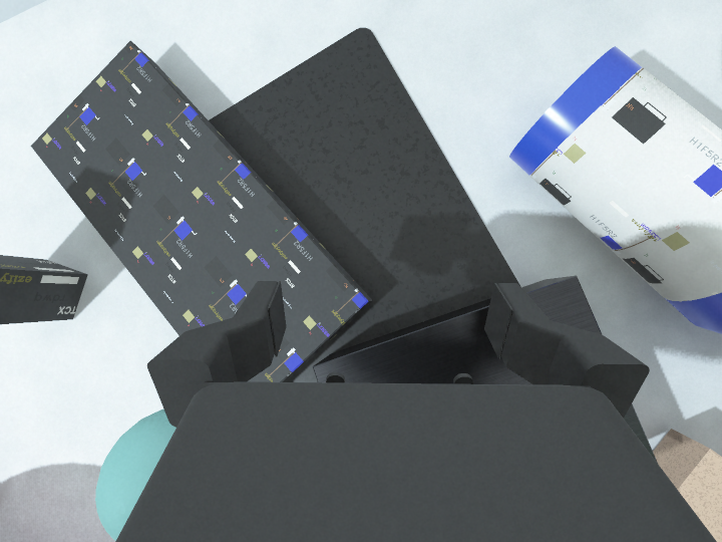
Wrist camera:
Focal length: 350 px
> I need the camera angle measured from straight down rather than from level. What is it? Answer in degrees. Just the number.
10
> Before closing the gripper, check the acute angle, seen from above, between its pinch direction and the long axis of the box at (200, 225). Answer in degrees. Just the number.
47
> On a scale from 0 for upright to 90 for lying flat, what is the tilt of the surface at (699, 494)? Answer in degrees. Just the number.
90
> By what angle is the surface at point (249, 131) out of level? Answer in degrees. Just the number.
0
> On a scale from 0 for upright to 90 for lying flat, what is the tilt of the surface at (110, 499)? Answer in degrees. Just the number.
77
